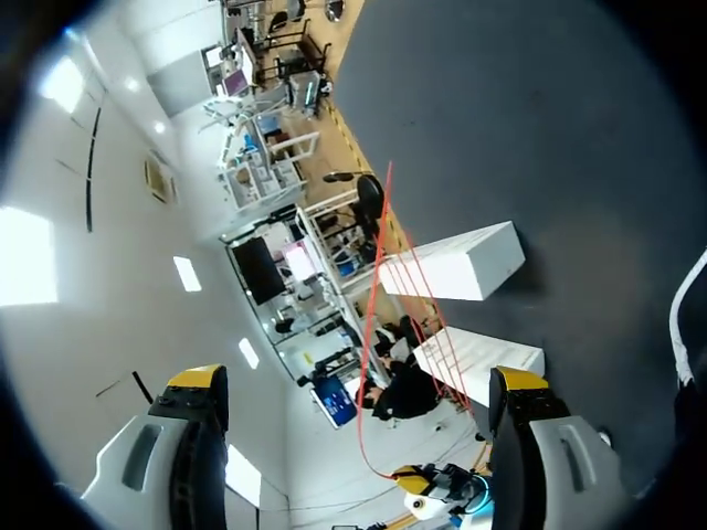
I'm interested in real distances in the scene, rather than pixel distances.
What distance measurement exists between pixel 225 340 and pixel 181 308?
1266 mm

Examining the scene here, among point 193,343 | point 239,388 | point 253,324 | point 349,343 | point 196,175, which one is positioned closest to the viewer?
point 349,343

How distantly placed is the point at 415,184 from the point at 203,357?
10.614ft

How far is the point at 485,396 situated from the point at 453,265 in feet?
0.770

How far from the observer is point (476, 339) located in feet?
1.387

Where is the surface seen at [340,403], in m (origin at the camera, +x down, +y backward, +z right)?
(1.509, -2.319, -0.208)

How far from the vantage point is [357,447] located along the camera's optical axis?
261.1cm

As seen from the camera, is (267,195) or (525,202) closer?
(525,202)

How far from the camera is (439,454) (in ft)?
6.265

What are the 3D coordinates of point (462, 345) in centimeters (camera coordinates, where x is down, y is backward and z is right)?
(15.6, -43.2, 21.4)

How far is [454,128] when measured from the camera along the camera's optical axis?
27.1 centimetres

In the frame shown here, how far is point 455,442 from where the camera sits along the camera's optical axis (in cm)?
195.9

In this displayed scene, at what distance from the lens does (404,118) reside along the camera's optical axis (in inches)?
13.54

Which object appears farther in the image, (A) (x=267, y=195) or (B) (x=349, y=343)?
(A) (x=267, y=195)

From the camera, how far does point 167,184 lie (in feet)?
9.667

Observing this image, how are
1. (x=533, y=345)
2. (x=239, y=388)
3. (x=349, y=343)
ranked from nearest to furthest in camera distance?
(x=533, y=345) → (x=349, y=343) → (x=239, y=388)

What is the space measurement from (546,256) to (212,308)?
172.87 inches

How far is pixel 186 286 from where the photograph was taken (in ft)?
9.242

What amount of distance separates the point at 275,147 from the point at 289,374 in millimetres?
5360

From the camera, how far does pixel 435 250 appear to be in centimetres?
33.8

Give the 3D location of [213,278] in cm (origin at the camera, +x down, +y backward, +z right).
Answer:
(18.5, -418.8, -303.5)

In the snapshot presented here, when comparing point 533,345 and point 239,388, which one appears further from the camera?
point 239,388

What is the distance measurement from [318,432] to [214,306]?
291.1 cm
